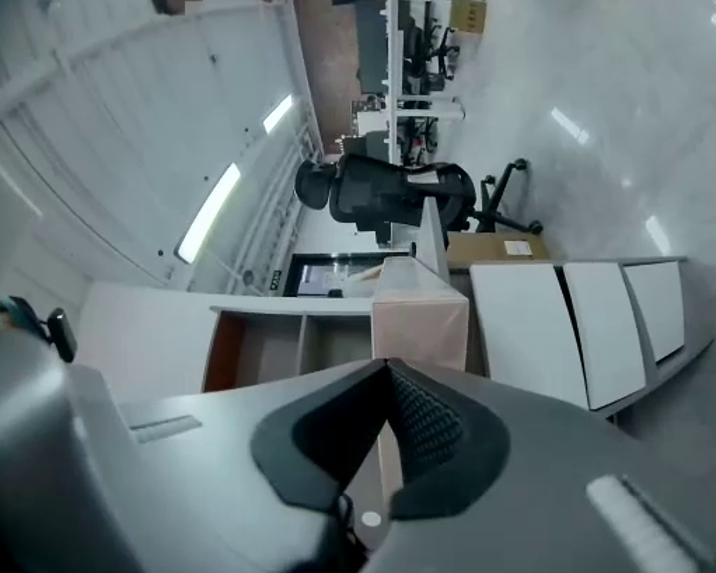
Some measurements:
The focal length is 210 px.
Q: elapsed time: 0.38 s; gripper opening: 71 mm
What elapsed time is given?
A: The elapsed time given is 0.38 s.
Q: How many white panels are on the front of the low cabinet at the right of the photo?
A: Three white panels
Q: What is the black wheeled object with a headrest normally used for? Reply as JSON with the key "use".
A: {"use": "sitting on"}
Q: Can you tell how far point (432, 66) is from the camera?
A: approximately 1.86 metres
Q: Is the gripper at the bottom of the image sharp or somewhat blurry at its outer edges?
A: The gripper looks somewhat blurry towards its outer edges.
